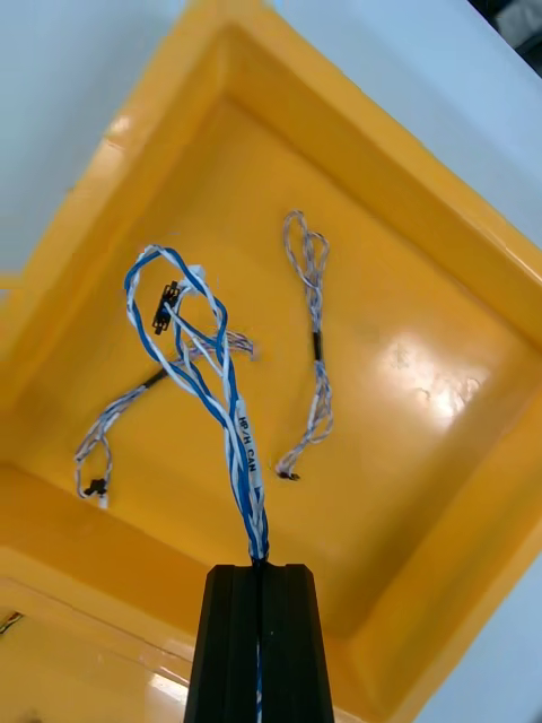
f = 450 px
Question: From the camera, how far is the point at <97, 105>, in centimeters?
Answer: The point at <97, 105> sits about 26.0 cm away.

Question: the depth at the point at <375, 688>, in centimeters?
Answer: Close to 30.5 cm.

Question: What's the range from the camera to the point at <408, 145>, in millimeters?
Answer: Its depth is about 225 mm.

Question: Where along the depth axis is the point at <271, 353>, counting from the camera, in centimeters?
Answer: Somewhere near 29.8 cm.

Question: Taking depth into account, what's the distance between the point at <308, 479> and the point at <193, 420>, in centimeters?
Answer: Just about 9.3 cm.

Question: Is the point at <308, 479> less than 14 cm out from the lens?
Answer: nope

